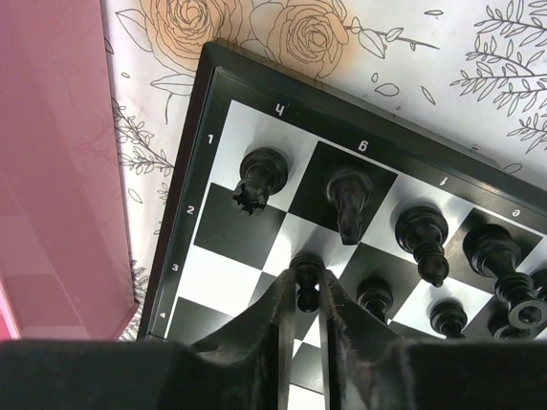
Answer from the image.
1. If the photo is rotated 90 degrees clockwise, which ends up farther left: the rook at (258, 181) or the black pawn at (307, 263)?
The black pawn.
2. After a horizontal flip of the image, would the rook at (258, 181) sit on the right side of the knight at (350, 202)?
Yes.
